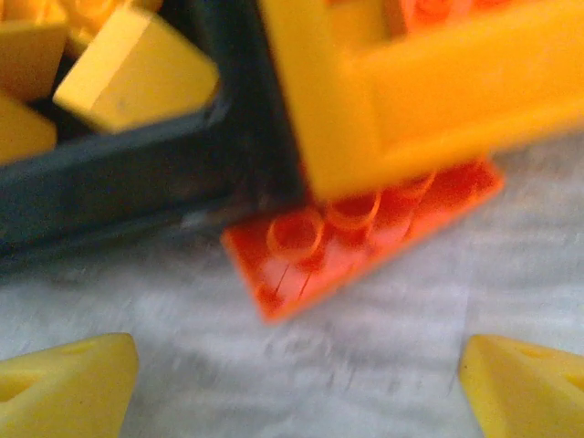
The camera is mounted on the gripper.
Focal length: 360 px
(1) Identify whichever of the orange bin at <439, 81> and the flat orange-red plate at <319, 252> lies farther from the camera.
Solution: The flat orange-red plate
(2) What depth does the camera see the spot at <166, 406> at (centimeters)?
Solution: 9.9 centimeters
(3) Can you tell how far the table at <383, 365> is from the camera (centimeters)?
Solution: 9.4 centimeters
(4) Need depth of the spot at <529, 289> from the camera. [centimeters]
Solution: 9.5 centimeters
